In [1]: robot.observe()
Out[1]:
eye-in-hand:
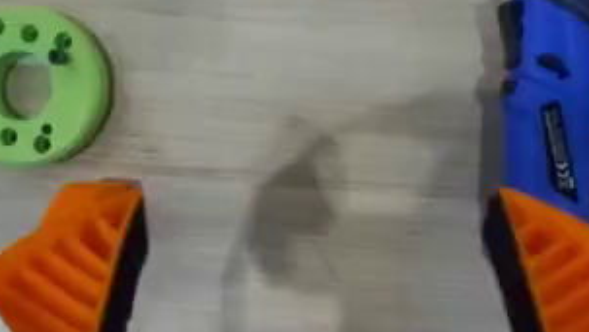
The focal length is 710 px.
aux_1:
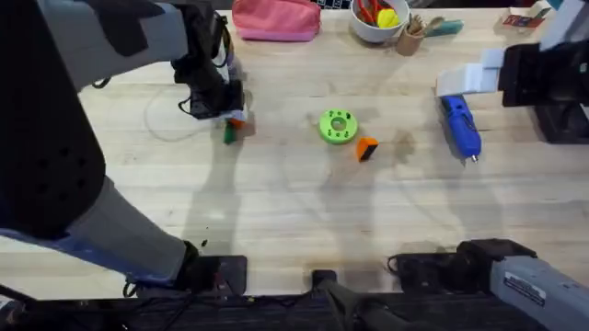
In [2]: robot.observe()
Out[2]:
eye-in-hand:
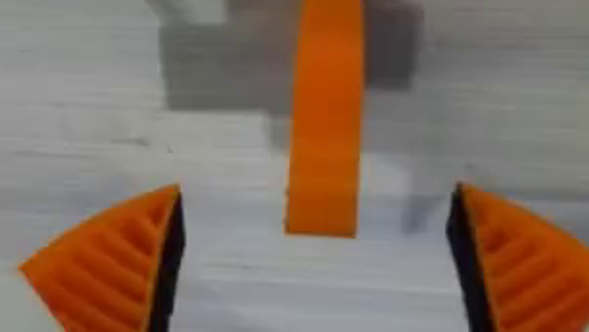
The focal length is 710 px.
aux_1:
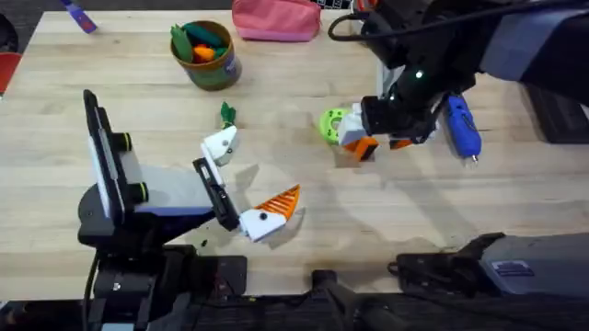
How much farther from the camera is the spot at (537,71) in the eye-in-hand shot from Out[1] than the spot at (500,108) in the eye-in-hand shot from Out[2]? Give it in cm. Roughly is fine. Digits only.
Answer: 9
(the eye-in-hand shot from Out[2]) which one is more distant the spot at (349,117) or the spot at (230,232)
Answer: spot at (230,232)
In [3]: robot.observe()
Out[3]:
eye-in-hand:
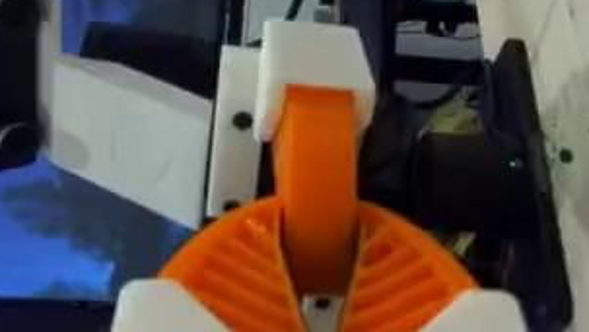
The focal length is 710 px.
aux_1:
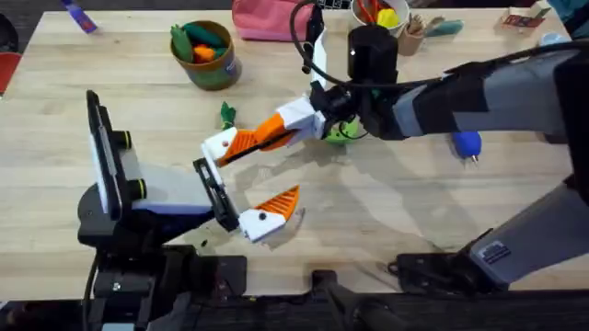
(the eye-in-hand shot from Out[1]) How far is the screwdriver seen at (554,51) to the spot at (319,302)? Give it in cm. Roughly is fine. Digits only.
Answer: 18
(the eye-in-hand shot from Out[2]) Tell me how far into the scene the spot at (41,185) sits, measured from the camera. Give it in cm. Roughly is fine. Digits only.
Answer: 30
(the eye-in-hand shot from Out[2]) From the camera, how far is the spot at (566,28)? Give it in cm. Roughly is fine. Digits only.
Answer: 25
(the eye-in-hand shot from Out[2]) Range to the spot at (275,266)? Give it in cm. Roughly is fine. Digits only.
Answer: 32
